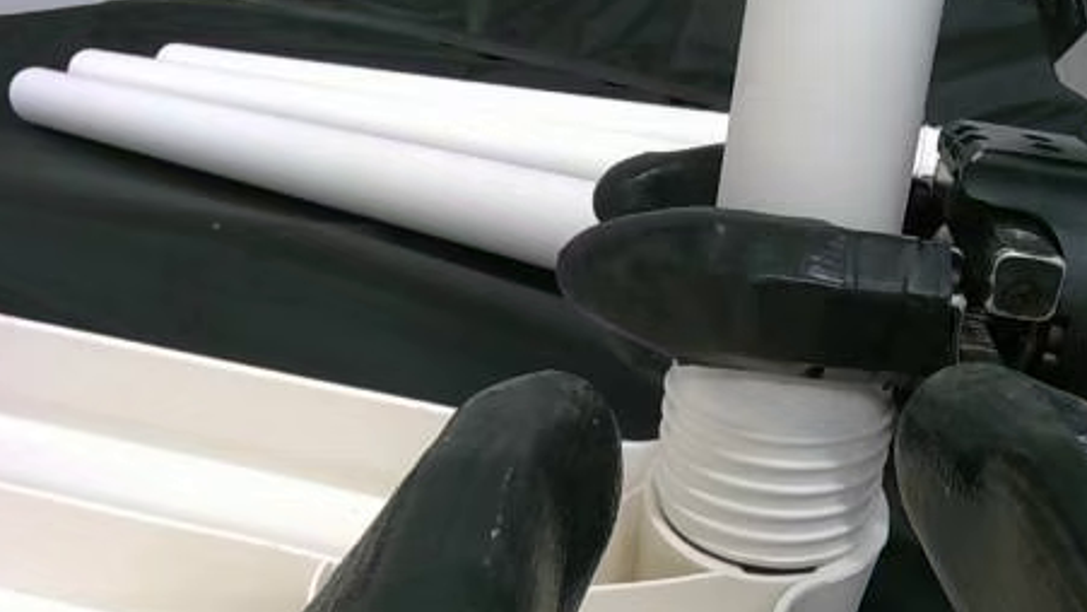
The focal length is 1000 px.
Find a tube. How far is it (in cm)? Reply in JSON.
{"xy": [502, 208], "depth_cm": 35.3}
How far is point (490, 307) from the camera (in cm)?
32.9
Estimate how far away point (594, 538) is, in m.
0.093
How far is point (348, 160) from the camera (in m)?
0.372
